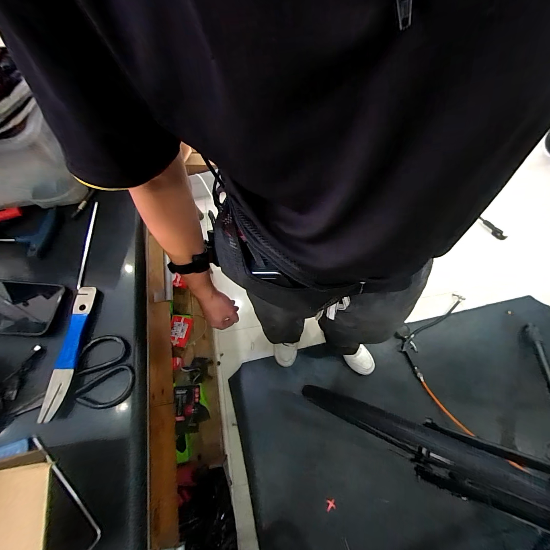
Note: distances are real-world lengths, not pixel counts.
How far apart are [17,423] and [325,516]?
111.2cm

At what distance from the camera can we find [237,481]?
3.330 feet

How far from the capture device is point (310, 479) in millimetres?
1040

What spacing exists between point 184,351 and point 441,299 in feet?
4.013

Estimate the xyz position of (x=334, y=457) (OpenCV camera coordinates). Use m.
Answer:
(0.240, 0.740, 1.072)

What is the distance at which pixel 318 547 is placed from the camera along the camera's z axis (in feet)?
3.155

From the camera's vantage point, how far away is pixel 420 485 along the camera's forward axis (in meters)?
1.015

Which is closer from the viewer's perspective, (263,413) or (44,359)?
(44,359)

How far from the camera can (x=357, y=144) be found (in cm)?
17.9

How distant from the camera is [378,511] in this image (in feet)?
3.312

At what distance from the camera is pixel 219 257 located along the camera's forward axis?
1.353 feet

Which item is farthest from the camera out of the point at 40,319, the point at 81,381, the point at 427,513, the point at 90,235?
the point at 427,513

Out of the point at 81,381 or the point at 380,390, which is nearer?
the point at 81,381

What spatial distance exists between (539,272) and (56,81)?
207.5 cm

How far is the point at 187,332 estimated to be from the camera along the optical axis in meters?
1.057

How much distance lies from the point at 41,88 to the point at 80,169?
0.251 feet

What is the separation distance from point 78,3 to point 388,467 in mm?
1396

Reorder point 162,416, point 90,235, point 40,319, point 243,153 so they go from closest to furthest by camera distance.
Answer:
point 243,153, point 90,235, point 162,416, point 40,319

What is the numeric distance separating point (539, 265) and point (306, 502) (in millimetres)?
1714

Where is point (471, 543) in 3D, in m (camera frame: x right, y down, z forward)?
(0.687, 0.940, 0.926)

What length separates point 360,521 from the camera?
99.9cm

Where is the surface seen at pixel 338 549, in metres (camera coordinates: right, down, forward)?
(0.232, 1.000, 0.963)

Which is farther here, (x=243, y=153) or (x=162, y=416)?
(x=162, y=416)
